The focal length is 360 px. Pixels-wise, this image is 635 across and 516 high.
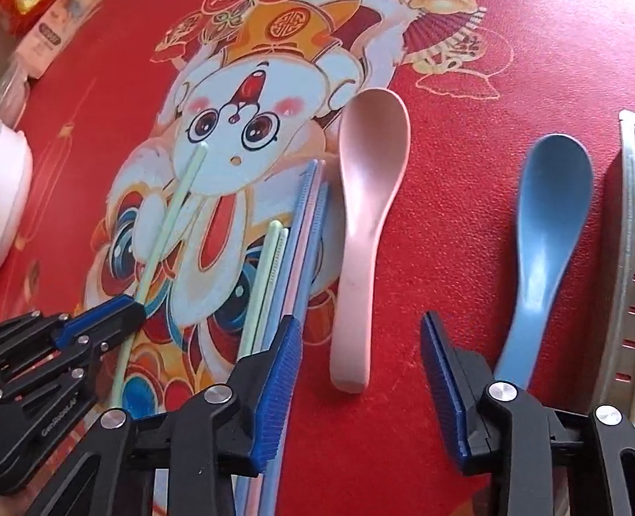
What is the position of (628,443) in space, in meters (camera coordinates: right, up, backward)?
(0.065, -0.042, -0.048)

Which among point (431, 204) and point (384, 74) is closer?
point (431, 204)

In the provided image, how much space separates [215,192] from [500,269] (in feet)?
0.55

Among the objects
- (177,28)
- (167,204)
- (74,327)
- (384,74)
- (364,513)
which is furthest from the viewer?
(177,28)

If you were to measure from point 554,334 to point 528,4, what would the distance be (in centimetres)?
22.6

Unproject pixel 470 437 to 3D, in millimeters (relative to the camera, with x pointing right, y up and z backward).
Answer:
(31, -39, -65)

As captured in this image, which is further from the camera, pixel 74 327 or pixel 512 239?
pixel 74 327

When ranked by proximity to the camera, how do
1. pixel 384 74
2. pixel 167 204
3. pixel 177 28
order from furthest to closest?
1. pixel 177 28
2. pixel 167 204
3. pixel 384 74

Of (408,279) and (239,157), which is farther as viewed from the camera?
(239,157)

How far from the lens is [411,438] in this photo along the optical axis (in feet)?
0.47

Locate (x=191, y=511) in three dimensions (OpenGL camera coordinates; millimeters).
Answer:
(-23, -43, -48)

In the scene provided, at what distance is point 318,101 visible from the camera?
209mm

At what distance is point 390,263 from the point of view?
0.17 metres

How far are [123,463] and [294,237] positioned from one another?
13.9 cm

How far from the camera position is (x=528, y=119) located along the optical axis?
160mm

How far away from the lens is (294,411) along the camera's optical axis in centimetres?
16.4

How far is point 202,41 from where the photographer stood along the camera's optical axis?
0.28 meters

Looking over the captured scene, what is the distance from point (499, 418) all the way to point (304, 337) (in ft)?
0.38

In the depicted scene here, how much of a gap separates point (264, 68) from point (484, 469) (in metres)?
0.26

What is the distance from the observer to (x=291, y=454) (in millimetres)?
159

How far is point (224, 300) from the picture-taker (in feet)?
0.64

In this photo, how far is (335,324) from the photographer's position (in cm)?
15.1

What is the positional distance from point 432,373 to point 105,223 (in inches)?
10.35
